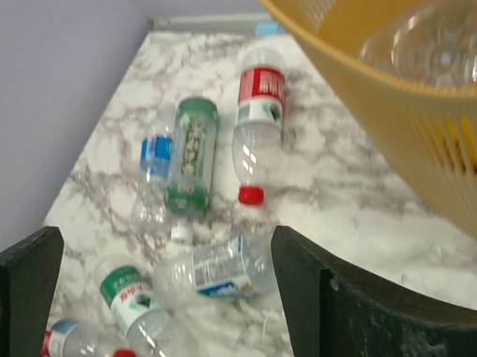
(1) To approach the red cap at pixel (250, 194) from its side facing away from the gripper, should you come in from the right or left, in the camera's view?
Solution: right
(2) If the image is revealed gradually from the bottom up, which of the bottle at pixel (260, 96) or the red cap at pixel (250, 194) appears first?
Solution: the red cap
